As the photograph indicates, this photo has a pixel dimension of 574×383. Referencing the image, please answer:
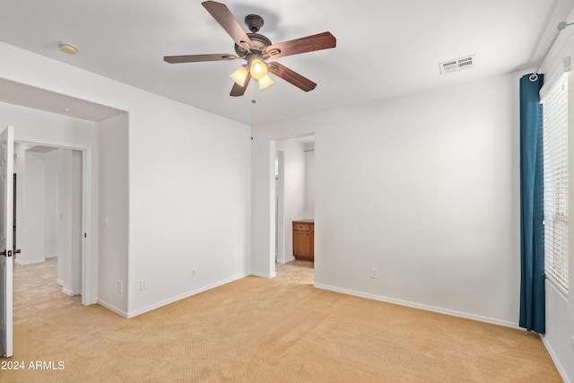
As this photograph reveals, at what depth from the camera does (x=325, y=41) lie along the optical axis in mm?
1797

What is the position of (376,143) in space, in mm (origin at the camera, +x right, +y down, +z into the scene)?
(1200, -639, 3869)

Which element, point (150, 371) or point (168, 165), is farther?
point (168, 165)

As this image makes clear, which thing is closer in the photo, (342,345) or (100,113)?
(342,345)

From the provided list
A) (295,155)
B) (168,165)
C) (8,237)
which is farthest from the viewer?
(295,155)

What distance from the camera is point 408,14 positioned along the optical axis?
2.07 meters

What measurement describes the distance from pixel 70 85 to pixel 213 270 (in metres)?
2.91

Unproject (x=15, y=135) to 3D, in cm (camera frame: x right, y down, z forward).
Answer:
(-288, -59, 305)

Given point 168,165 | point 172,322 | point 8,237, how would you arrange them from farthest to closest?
1. point 168,165
2. point 172,322
3. point 8,237

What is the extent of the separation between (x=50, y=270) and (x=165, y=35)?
5.36m

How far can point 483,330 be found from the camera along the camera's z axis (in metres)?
2.93

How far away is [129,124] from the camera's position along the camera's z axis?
3.33 m

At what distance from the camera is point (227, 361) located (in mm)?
2398

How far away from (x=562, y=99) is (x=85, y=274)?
524cm

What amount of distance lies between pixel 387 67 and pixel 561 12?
1.27 metres

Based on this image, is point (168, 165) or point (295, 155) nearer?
point (168, 165)

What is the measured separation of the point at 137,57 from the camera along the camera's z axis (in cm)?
268

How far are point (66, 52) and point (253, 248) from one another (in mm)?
3657

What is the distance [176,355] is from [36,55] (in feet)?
9.73

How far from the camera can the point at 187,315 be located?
3342 mm

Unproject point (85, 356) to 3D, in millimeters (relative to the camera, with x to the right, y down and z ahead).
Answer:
(-1727, 1415, 2467)

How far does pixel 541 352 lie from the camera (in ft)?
8.24

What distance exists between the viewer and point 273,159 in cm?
505
